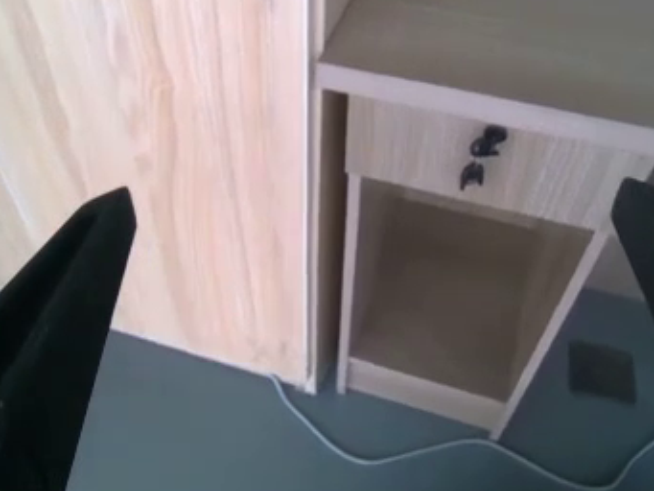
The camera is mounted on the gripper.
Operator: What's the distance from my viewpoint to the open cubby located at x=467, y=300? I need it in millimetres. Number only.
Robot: 1097
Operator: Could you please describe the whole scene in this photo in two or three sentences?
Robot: A light wood-grain panel stands beside a small cabinet that has a drawer with dark keys hanging from its lock and an open, empty compartment below. The cabinet sits under a wooden surface on a blue-grey floor, where a pale cable runs across the front and a dark square patch is visible to the right. Two dark gripper fingers reach in from the left and right edges.
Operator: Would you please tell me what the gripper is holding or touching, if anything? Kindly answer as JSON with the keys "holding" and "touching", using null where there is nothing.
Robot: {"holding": null, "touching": null}
